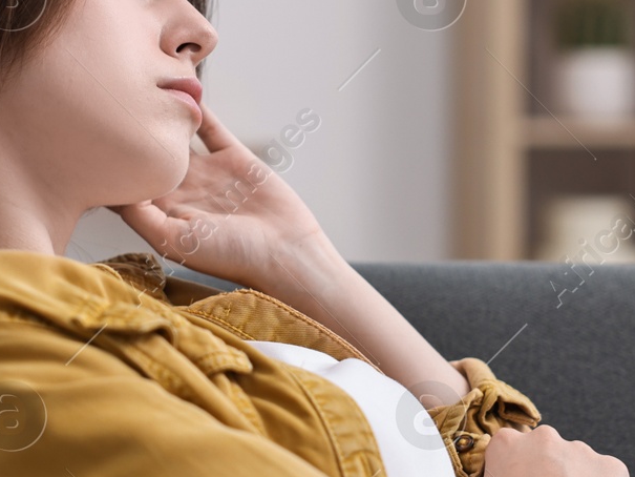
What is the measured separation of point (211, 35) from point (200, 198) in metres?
0.24

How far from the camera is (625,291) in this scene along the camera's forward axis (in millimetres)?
1271

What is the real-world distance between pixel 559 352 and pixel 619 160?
7.78ft

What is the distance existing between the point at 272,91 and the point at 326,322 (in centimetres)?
223

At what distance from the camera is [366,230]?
134 inches

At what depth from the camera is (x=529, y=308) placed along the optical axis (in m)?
1.26

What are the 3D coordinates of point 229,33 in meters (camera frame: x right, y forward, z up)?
(-0.21, 3.33, 0.49)

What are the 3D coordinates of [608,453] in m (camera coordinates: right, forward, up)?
(0.25, 1.21, -0.18)

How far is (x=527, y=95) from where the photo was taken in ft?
11.1

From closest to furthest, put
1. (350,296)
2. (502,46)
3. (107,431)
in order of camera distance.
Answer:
(107,431), (350,296), (502,46)

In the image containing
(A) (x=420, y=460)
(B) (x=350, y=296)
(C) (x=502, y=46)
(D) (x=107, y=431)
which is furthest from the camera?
(C) (x=502, y=46)

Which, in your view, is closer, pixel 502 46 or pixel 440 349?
pixel 440 349

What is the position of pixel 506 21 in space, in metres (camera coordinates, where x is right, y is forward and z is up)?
(0.42, 3.16, 0.49)

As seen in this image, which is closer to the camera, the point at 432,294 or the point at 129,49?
the point at 129,49

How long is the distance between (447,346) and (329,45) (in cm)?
220

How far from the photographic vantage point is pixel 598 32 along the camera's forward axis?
3237mm

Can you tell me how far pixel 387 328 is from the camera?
114 centimetres

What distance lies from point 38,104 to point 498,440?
1.31 ft

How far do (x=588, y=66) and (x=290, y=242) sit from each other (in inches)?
86.8

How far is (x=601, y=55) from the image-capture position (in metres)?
3.24

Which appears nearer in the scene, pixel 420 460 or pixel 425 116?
pixel 420 460

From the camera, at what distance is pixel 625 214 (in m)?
3.35

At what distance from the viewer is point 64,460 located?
0.71 m
